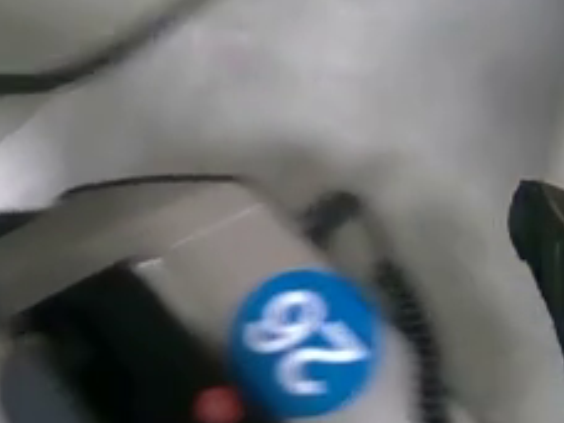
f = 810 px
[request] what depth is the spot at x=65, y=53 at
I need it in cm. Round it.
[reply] Its depth is about 84 cm.
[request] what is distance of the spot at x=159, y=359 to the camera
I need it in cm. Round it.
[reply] It's roughly 55 cm from the lens.
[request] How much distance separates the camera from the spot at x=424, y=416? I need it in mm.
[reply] It's 580 mm away.
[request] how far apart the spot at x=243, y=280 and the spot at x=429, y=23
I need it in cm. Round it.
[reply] Close to 28 cm.
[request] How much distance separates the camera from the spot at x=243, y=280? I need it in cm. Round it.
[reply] Approximately 58 cm.
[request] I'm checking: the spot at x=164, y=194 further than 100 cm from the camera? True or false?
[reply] false
